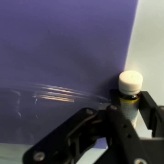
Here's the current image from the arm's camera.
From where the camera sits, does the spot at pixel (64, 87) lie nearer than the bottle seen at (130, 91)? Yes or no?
No
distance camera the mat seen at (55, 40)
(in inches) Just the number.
6.0
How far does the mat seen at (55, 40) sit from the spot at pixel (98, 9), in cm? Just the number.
4.6
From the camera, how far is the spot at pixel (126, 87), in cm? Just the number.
15.6
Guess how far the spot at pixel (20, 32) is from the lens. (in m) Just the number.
0.151
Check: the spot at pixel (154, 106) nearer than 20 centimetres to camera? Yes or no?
Yes
